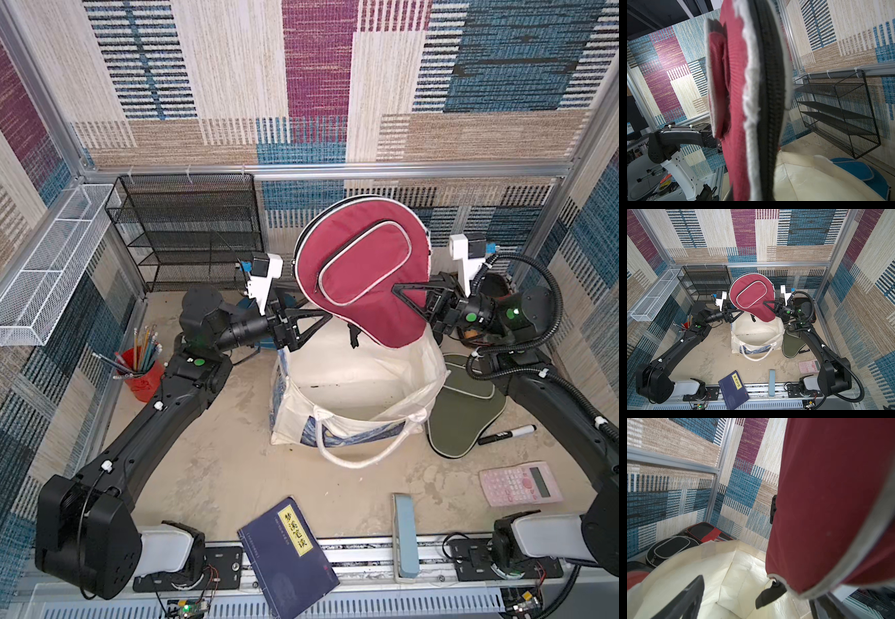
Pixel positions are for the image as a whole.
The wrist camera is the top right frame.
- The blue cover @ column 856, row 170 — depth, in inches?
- 19.1in
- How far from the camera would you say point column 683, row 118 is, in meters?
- 0.704m
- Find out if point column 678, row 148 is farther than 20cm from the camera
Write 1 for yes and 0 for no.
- 1
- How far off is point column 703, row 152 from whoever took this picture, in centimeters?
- 76.8cm
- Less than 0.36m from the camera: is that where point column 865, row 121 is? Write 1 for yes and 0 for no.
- 0
